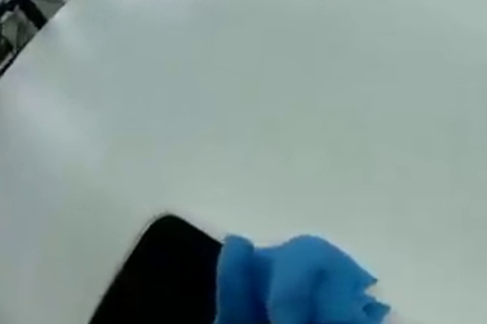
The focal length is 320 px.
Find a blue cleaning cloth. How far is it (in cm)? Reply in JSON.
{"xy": [297, 287], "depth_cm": 11.0}
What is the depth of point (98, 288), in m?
0.165
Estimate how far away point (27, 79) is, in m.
0.331
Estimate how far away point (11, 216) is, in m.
0.216
